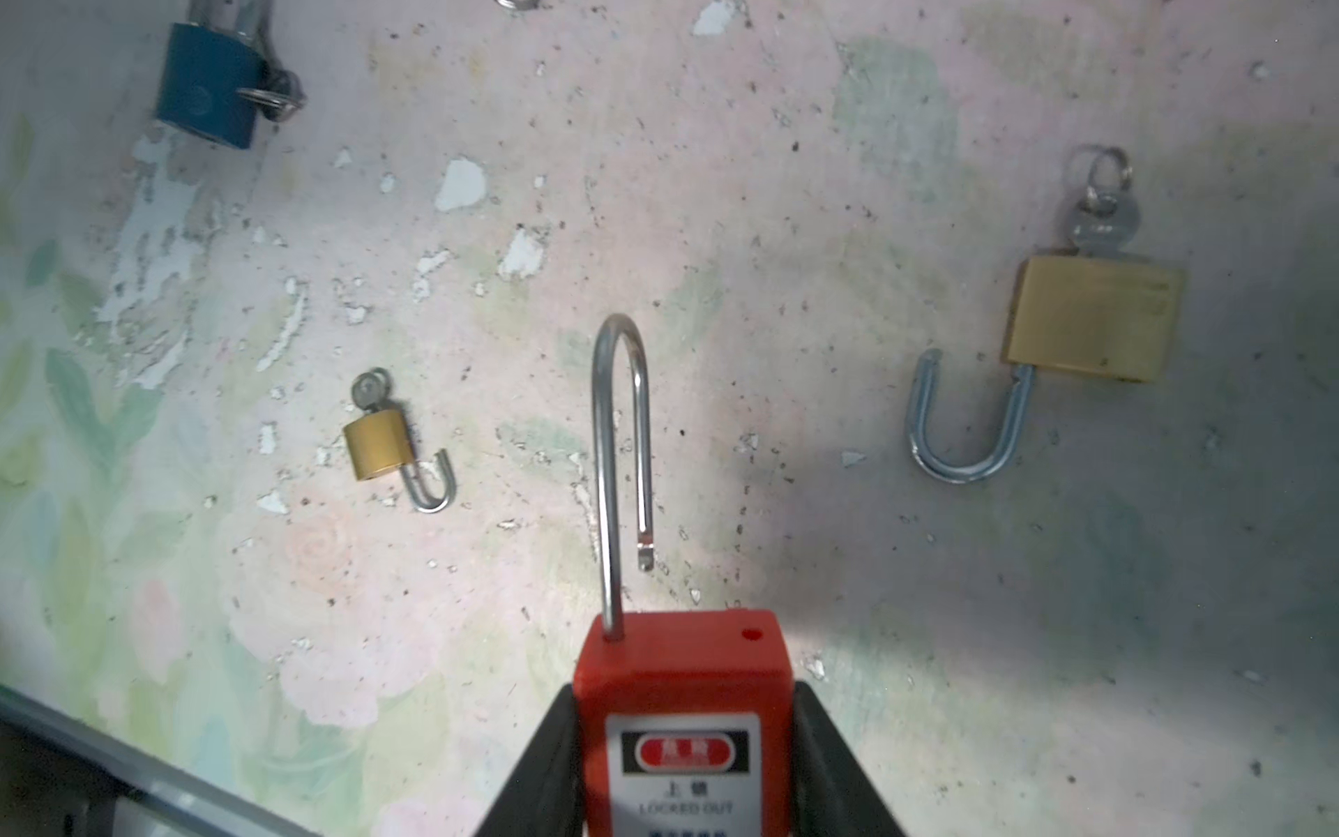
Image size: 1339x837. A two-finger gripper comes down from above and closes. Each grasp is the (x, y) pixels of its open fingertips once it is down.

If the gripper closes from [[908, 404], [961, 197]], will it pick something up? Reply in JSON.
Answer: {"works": false, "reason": "misses"}

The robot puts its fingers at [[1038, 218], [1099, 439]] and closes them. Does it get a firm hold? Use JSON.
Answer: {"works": true}

